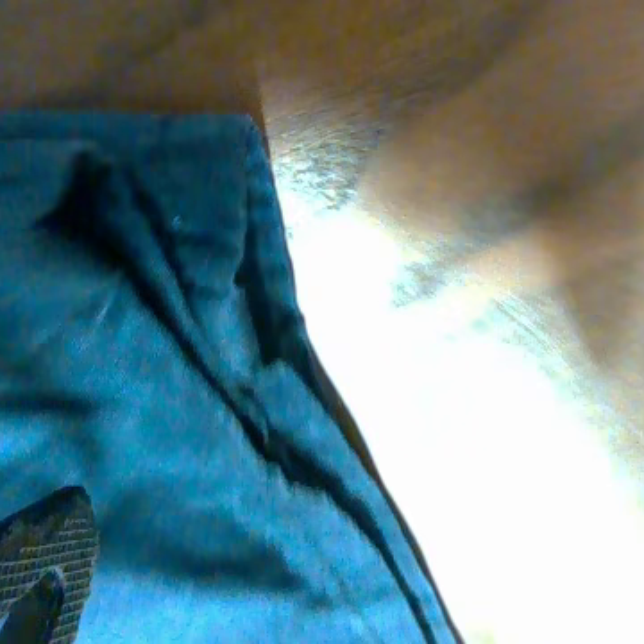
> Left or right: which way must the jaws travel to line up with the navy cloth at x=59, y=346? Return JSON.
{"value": "left"}
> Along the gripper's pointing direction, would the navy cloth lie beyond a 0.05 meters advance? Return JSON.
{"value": false}
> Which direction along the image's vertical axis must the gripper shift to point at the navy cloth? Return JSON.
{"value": "up"}
